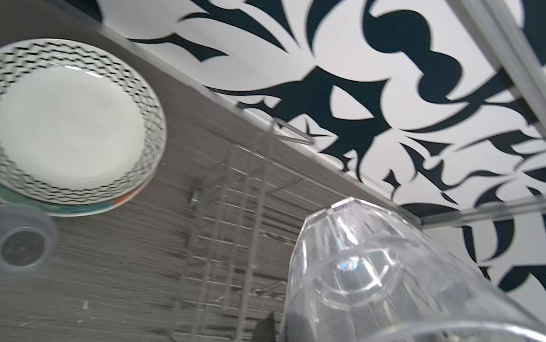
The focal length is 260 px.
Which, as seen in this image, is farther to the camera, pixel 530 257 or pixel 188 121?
pixel 530 257

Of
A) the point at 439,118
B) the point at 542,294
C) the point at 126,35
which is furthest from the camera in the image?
the point at 542,294

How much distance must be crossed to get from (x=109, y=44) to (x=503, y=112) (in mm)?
725

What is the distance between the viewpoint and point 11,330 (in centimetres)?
29.4

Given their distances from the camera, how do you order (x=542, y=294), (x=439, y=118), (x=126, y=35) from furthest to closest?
1. (x=542, y=294)
2. (x=439, y=118)
3. (x=126, y=35)

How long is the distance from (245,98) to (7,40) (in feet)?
1.175

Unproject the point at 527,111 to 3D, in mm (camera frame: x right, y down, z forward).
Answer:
(484, -103, 495)

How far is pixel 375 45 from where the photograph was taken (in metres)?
0.433

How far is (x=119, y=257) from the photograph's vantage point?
372mm

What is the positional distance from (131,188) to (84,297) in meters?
0.144

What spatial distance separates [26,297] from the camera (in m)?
0.309

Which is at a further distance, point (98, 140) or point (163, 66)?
point (163, 66)

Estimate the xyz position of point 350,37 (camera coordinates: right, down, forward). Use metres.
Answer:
(0.123, -0.196, 0.427)

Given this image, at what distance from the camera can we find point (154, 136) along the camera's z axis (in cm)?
40.1

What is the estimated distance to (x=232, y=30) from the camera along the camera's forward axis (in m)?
0.441

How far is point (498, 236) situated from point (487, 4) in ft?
2.217

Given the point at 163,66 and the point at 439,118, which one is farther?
the point at 439,118

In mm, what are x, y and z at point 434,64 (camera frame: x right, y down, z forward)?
(272, -166, 446)

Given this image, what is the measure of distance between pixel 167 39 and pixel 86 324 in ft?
1.383

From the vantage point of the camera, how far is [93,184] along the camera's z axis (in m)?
0.358

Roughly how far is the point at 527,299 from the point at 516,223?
19.0 cm

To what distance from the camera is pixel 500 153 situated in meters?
0.601

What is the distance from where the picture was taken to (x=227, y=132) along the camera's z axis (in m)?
0.540
